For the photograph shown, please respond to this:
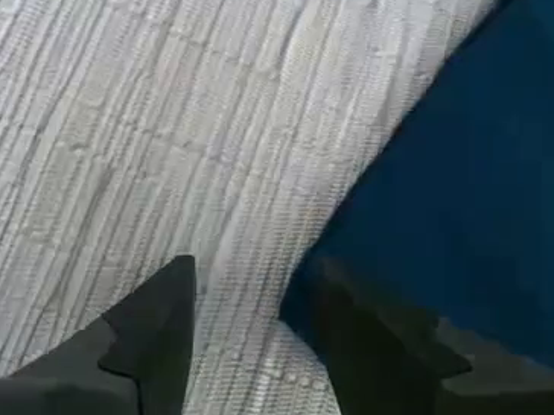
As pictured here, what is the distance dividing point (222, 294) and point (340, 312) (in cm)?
3.9

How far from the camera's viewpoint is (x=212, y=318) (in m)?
0.121

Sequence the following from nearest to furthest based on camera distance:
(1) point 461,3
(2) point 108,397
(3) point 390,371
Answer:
(2) point 108,397, (3) point 390,371, (1) point 461,3

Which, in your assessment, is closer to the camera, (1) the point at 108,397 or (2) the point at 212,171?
(1) the point at 108,397

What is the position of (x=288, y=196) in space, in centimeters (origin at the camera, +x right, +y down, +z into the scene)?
(0.3, -0.3, 13.3)

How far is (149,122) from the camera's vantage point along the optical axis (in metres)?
0.119

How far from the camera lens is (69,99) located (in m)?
0.111

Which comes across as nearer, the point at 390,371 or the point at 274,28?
the point at 390,371

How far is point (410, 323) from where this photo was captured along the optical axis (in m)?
0.077

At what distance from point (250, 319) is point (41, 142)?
0.218 feet

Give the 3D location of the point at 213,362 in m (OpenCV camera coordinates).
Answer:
(-0.016, 0.038, 0.120)

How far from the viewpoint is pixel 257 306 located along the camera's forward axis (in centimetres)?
12.6

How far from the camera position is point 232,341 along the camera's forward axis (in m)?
0.123

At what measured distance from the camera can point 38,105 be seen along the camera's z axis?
4.24 inches

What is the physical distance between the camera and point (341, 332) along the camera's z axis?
9.2 centimetres

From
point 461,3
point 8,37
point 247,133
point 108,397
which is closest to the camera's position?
point 108,397

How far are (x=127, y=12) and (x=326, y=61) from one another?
0.186ft

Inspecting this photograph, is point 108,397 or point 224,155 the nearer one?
point 108,397

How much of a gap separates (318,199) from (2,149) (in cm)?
8.1

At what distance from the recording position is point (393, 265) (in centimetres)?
14.0

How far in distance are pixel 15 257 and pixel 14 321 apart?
1.4cm

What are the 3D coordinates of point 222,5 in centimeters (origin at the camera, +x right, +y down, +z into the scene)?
(-1.5, -5.4, 13.0)

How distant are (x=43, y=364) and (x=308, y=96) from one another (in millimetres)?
102
